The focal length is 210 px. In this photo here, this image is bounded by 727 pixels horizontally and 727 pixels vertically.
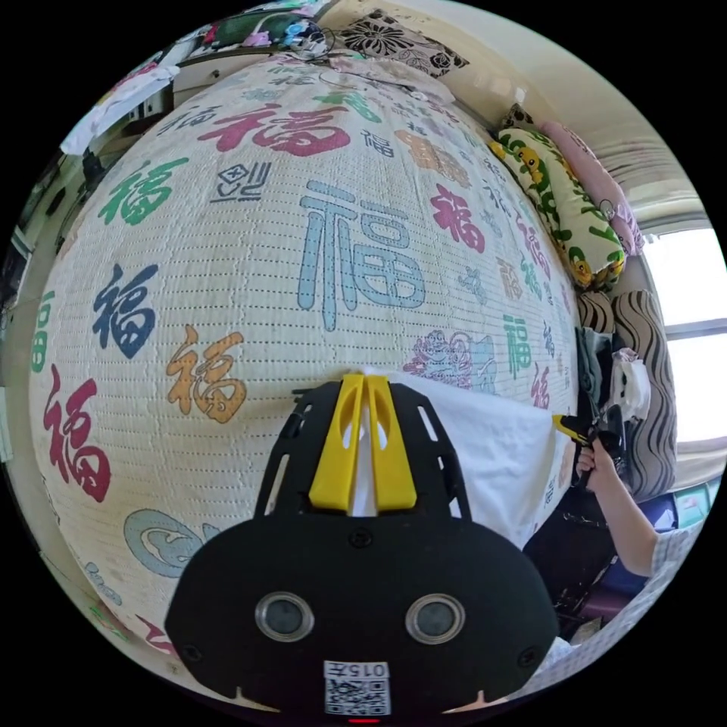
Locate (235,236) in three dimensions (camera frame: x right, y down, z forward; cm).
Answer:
(-10.6, -10.9, 13.2)

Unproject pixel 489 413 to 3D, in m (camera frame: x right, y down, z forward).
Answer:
(0.153, 0.052, 0.235)

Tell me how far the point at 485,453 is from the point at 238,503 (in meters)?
0.271

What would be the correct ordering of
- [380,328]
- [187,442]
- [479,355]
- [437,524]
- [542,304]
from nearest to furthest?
[437,524], [187,442], [380,328], [479,355], [542,304]

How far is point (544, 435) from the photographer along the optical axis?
1.064 feet

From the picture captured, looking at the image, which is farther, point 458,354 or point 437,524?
point 458,354

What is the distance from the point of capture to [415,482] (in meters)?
0.065

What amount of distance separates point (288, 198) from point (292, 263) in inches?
2.94

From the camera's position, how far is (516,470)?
27.1cm

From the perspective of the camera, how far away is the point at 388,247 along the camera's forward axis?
0.198 m

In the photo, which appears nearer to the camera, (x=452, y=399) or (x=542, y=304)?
(x=452, y=399)

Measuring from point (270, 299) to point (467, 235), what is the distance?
0.298m

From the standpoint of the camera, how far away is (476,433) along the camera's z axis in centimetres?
22.5

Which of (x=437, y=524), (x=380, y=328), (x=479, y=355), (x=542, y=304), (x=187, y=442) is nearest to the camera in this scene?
(x=437, y=524)

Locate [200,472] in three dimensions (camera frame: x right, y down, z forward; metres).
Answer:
(-0.120, 0.073, 0.116)

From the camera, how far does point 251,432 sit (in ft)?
0.437

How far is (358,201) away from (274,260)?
0.122 m

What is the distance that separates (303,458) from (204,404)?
0.102 metres

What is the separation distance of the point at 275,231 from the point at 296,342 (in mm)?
99

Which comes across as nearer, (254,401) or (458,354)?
(254,401)

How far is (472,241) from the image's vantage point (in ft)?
0.878

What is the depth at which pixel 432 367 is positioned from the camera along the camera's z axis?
20.6 cm

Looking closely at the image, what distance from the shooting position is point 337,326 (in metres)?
0.167
